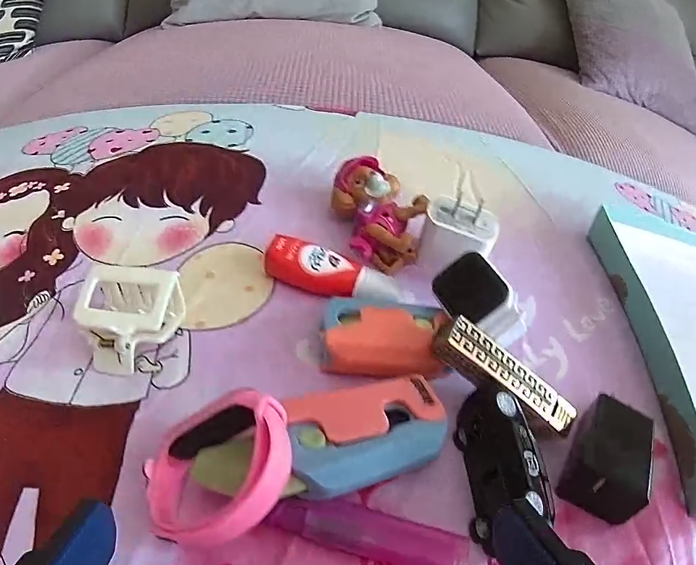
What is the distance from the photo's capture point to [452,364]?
193mm

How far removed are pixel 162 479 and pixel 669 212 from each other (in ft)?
1.75

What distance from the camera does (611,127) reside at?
58.4 cm

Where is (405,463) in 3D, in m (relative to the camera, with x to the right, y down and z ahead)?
(0.023, 0.068, 0.159)

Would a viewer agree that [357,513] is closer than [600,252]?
Yes

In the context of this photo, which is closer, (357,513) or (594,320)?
(357,513)

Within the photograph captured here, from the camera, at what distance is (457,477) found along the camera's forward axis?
17.7 cm

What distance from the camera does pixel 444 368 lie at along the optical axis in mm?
210

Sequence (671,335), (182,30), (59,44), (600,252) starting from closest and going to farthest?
1. (671,335)
2. (600,252)
3. (182,30)
4. (59,44)

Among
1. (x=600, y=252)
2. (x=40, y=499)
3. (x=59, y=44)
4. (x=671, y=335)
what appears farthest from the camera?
(x=59, y=44)

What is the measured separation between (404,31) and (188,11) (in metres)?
0.42

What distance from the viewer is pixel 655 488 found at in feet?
0.59

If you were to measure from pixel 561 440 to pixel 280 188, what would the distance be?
23.5 centimetres

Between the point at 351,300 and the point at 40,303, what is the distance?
0.590ft

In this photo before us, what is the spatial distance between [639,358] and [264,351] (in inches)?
9.25

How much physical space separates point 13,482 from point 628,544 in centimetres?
29.1

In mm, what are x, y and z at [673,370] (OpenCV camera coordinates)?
(193, 39, 207)

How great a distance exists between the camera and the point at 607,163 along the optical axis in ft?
1.74

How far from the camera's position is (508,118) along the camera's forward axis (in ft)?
1.74

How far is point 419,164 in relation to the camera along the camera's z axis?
35.7 cm

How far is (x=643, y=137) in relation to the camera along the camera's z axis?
23.37 inches

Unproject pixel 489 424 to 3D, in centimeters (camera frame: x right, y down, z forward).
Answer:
(6.1, 5.7, 17.3)

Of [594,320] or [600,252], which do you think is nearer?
[594,320]
